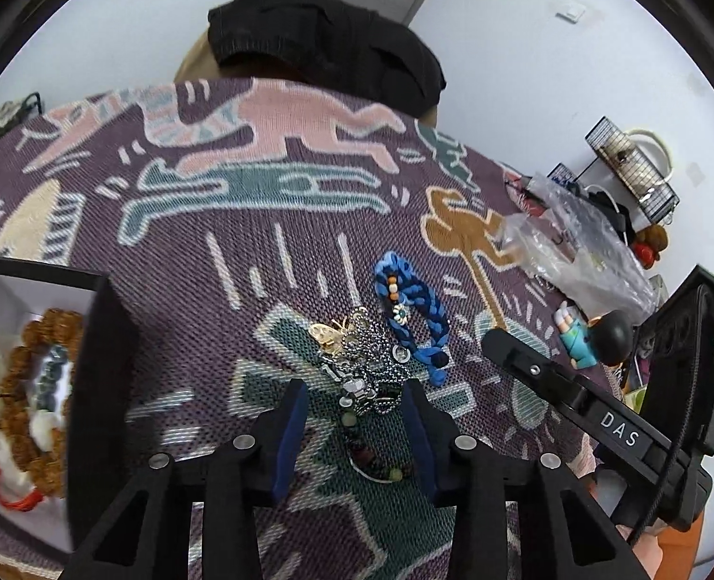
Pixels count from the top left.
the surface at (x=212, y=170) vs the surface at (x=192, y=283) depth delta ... 0.052 m.
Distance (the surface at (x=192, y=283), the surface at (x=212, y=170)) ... 0.109 m.
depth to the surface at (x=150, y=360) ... 0.121 m.
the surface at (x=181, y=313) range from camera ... 0.142 m.
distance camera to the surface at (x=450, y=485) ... 0.061 m.
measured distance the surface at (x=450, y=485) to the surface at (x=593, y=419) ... 0.076 m.
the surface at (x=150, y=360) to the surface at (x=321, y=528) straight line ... 0.123 m.
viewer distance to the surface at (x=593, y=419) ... 0.082 m.
